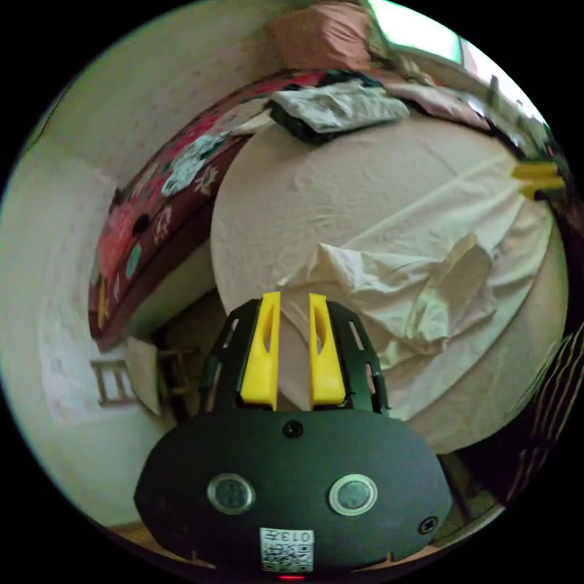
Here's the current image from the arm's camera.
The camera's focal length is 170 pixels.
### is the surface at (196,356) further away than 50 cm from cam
Yep.

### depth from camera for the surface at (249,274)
27.3 cm.

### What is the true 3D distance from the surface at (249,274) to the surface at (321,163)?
25.4 cm.

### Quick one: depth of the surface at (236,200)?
31.9 cm.

